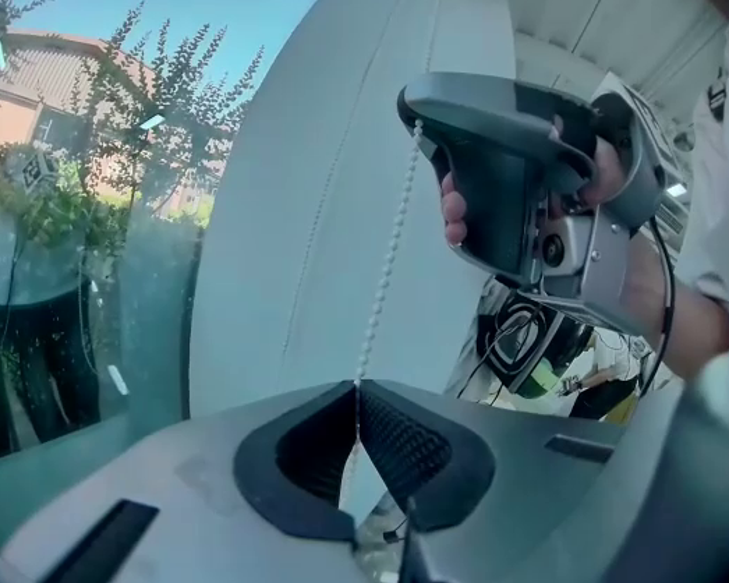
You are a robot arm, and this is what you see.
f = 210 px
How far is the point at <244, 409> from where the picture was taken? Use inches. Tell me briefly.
The depth of the point at <244, 409> is 2.7 in.
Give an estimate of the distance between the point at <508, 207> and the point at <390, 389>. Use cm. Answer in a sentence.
In the real scene, the point at <508, 207> and the point at <390, 389> are separated by 11.8 cm, point to point.
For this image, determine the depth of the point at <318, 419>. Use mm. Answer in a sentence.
The estimated depth of the point at <318, 419> from the camera is 73 mm.
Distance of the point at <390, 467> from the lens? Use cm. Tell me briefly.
The point at <390, 467> sits 8.1 cm from the camera.
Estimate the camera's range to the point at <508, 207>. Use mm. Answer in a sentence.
The point at <508, 207> has a depth from the camera of 105 mm.
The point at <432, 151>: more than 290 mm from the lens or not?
No.
